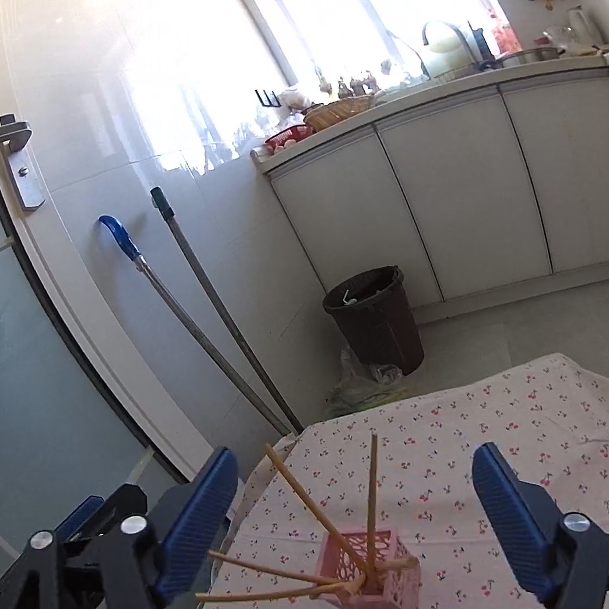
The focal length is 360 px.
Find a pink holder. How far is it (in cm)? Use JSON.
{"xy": [397, 602], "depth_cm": 27.1}
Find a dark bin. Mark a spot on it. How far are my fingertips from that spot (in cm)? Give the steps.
Where the fingertips would meet: at (359, 457), depth ≈ 12.9 cm
Dark bin: at (377, 326), depth ≈ 102.8 cm
Forward = object depth - fingertip depth = 102.8 - 12.9 = 89.9 cm
Right of the fingertips ≈ 6.0 cm
Down from the fingertips ≈ -12.8 cm
Distance = √(forward² + right² + down²) = √(89.9² + 6.0² + (-12.8)²) = 91.0 cm
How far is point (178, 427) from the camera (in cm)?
50.3
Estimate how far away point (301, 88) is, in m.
1.346
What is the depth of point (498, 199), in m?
0.977
